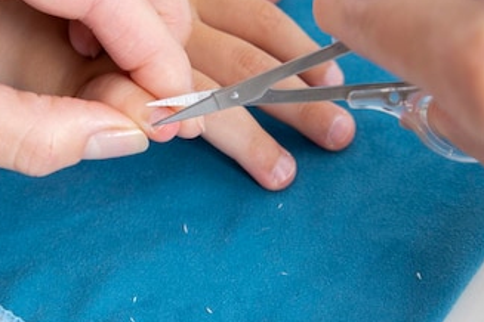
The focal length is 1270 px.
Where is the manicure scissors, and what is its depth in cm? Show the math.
Location: (353, 95)
Endpoints: (148, 104), (474, 160)
Size in pixels = sqrt((474 - 148)^2 + (160 - 104)^2) = 331 px
True size ≈ 8.8 cm
Distance = focal length * true size / size in pixels = 1270 * 8.8 / 331 = 33.8 cm
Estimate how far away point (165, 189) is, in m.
0.361
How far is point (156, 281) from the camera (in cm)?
34.0
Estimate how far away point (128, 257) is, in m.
0.345
